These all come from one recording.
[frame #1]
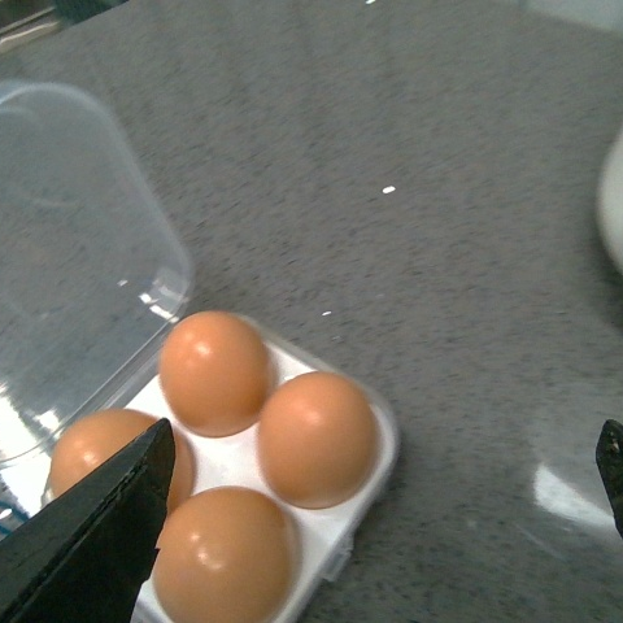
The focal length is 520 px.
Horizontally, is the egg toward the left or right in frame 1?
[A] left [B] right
A

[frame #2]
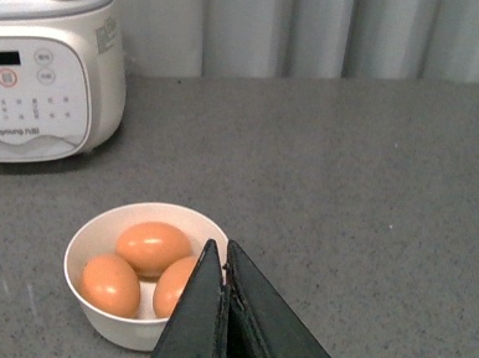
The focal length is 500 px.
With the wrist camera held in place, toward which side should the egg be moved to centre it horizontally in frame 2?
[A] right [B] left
A

